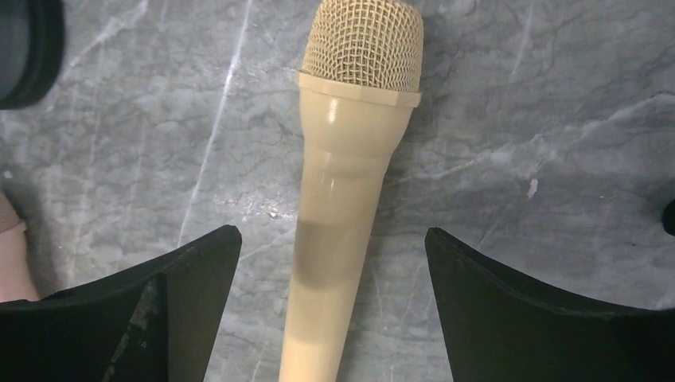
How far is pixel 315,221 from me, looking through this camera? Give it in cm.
About 14.4 centimeters.
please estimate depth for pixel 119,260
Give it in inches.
About 9.1 inches.
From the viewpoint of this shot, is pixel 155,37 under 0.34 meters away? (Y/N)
Y.
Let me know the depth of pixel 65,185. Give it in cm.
About 22.7 centimeters.
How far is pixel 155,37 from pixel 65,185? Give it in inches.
About 4.9 inches.
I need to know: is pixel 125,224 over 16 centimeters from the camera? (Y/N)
Y.
